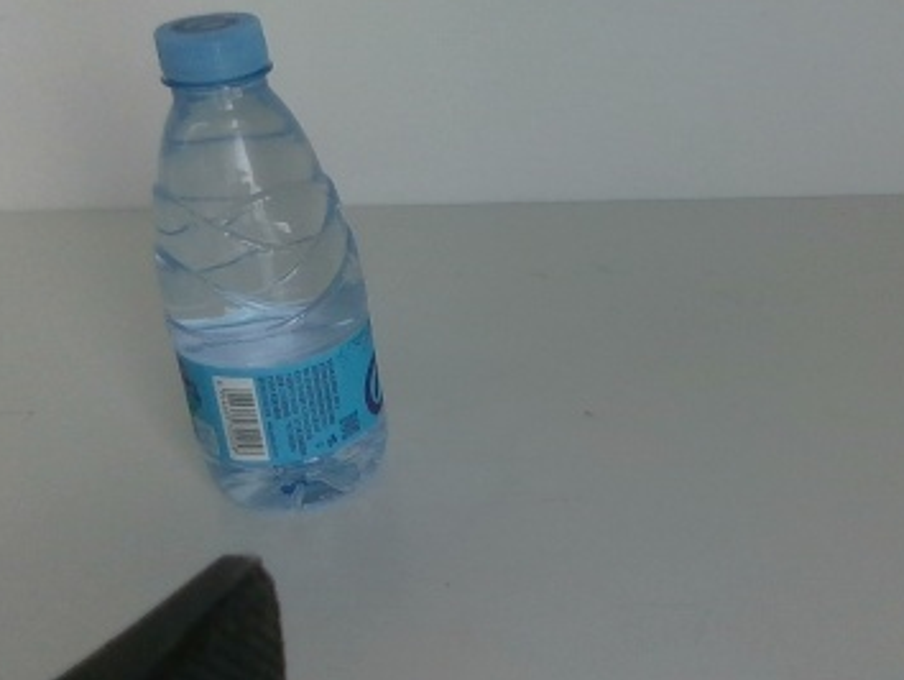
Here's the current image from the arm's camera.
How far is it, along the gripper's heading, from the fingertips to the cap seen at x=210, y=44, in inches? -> ~9.4 inches
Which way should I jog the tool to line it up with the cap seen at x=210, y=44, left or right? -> left
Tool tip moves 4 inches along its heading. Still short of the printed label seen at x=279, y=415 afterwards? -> yes
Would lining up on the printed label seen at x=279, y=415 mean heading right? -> no
